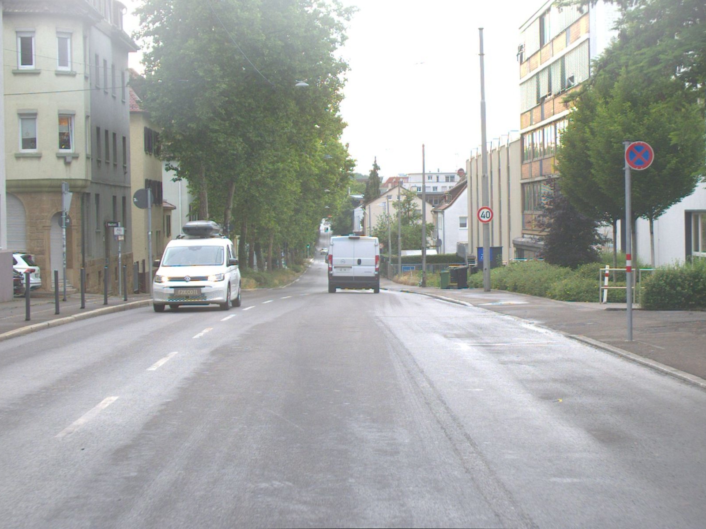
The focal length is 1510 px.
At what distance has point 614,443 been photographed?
11587mm

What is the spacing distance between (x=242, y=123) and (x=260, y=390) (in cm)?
4534

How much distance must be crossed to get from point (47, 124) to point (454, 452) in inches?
1989

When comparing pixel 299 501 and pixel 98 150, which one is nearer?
pixel 299 501

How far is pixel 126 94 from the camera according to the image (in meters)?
71.6

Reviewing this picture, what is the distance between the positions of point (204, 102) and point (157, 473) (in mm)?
51276

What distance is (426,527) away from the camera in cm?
818

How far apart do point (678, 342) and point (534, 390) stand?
23.0 ft

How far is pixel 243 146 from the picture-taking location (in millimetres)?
60562

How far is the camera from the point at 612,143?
42.6 metres

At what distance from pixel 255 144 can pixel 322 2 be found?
6.78 m

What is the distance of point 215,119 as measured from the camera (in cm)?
5982

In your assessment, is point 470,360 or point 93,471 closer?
point 93,471

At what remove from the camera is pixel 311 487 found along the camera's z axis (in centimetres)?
947

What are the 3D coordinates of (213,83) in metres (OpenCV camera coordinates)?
(-5.44, -7.01, 59.18)

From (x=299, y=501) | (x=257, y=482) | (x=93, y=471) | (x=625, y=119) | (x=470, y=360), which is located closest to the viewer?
(x=299, y=501)

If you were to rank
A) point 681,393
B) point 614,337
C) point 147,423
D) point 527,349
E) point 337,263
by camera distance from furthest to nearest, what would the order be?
point 337,263 → point 614,337 → point 527,349 → point 681,393 → point 147,423

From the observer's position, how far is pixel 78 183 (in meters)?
59.9

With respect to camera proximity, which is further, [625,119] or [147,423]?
[625,119]

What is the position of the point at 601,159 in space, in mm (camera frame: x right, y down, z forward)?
(7304, -3078, 44338)

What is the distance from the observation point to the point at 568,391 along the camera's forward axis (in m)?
15.9

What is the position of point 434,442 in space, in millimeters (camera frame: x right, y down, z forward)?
(628, 1360, 11628)

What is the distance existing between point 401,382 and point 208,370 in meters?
2.66
